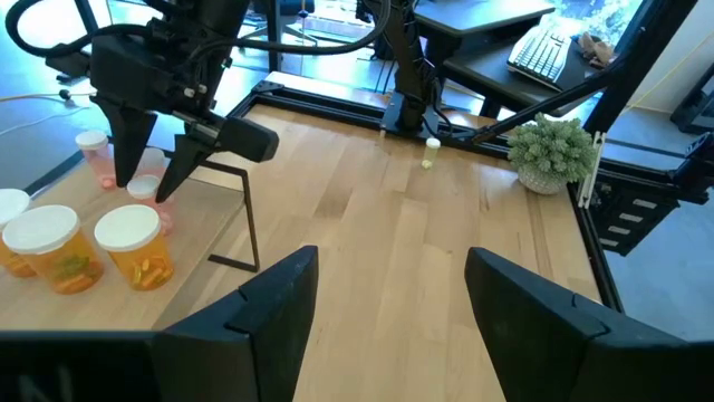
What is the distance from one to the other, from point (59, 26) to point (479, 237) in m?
3.534

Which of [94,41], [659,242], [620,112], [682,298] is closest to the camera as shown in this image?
[94,41]

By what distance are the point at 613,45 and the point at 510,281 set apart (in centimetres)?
142.4

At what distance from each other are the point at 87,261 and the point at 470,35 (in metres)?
1.101

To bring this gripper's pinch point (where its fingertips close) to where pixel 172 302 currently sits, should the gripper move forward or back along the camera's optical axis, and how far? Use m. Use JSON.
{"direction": "forward", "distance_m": 0.201}

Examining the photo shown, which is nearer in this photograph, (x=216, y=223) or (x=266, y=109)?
(x=216, y=223)

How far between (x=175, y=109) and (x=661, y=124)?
427.9cm

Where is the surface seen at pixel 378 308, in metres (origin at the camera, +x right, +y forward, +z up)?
(0.026, 0.497, -0.143)

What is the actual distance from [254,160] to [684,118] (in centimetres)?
434.4

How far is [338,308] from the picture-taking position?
489mm

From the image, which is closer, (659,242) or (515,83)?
(515,83)

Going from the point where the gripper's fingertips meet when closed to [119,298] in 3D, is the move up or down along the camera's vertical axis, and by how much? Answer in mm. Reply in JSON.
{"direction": "down", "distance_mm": 61}

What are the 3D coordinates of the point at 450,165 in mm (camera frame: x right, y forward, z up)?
(196, 788, 85)

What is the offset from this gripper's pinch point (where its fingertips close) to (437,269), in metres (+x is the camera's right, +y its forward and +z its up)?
(0.111, 0.453, -0.082)

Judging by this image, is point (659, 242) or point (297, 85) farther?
point (659, 242)

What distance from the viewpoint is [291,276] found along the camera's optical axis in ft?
0.273

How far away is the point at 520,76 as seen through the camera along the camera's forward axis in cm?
102.8

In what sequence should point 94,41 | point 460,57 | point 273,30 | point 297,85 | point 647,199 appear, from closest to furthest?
point 94,41 → point 647,199 → point 297,85 → point 460,57 → point 273,30

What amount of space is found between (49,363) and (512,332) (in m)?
0.080

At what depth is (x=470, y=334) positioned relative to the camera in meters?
0.483

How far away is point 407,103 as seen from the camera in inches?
30.90

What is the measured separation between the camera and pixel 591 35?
121.8 cm

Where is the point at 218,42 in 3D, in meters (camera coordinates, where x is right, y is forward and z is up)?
(-0.118, 0.299, 0.135)

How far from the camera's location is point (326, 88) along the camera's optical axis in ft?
3.190

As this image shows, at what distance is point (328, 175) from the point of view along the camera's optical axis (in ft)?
2.324

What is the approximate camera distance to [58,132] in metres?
2.038

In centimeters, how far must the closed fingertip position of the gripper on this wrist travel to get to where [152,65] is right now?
28.1
